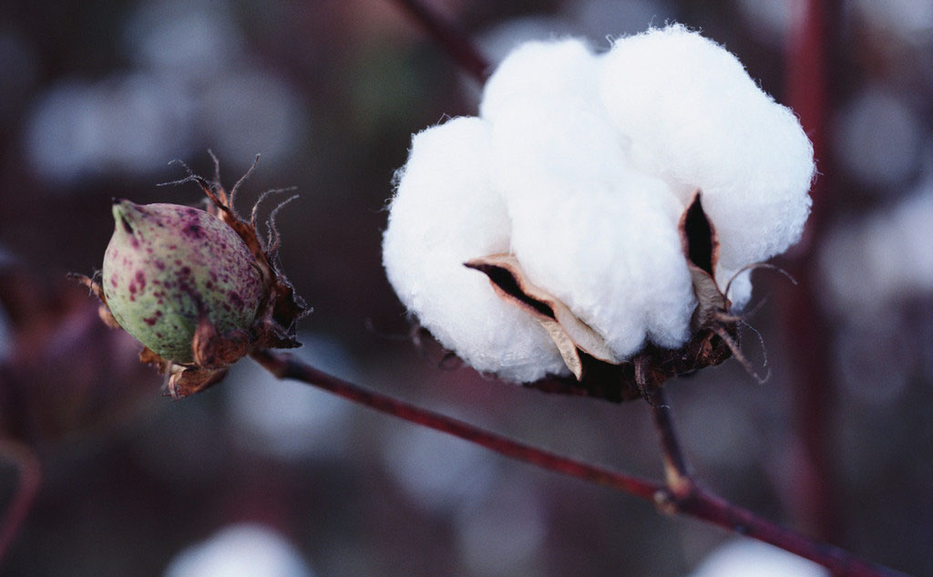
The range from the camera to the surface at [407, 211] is 241 mm.
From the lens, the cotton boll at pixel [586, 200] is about 225 mm away.
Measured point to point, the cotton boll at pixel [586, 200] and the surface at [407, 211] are 42 mm apart.
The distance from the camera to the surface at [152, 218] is 231 mm.
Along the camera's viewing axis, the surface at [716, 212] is 235 mm out.
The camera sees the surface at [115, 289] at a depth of 231 mm.
